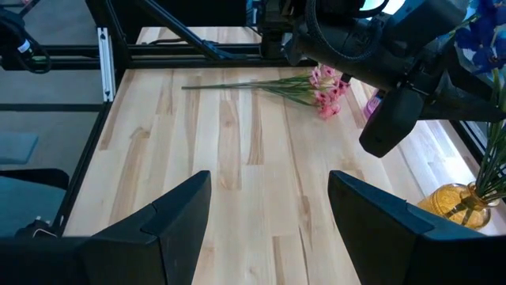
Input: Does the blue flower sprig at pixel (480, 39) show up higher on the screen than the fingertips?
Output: yes
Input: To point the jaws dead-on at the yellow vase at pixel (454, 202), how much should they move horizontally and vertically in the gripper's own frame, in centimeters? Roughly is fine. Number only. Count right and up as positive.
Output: (26, -14)
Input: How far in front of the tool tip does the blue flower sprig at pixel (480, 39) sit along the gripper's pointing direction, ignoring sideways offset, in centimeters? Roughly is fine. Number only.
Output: 16
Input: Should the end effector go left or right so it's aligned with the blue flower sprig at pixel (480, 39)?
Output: right
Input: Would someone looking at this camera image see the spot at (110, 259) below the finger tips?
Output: yes
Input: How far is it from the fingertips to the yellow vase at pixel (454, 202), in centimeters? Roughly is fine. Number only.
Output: 35
